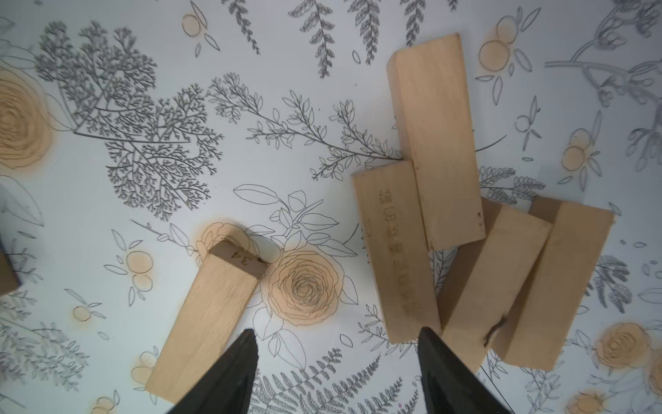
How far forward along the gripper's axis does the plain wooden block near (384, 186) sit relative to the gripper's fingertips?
approximately 2.8 cm

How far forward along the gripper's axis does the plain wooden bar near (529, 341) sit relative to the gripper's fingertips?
approximately 1.1 cm

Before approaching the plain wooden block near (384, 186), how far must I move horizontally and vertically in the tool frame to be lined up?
right 2.0 cm and up 5.2 cm

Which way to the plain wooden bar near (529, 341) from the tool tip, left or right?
right

